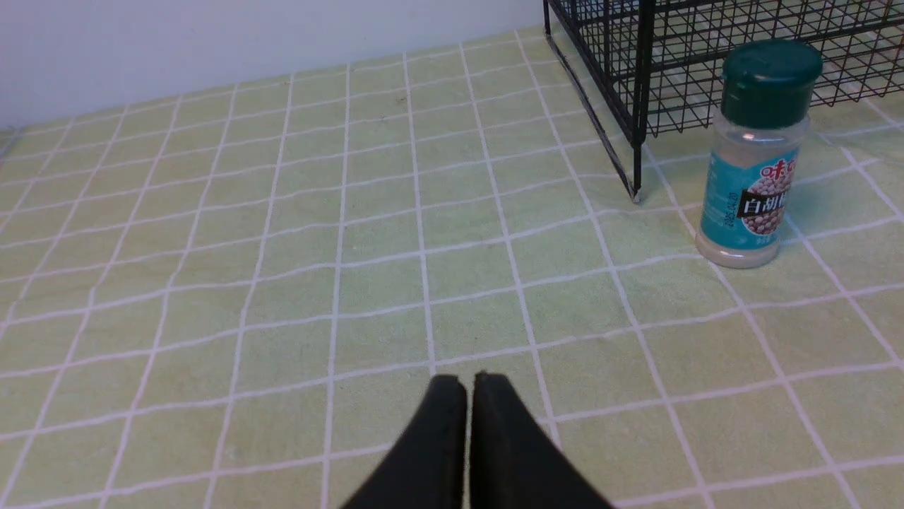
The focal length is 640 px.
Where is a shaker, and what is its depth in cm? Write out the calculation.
Location: (755, 155)
Edges: (728, 266), (778, 39)
Size in pixels = sqrt((778 - 728)^2 + (266 - 39)^2) = 232 px
Real size ≈ 10.8 cm
Distance from the camera = focal length * real size / size in pixels = 640 * 10.8 / 232 = 29.8 cm
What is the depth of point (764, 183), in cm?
28.6
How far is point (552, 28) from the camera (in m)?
0.541
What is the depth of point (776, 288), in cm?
30.7
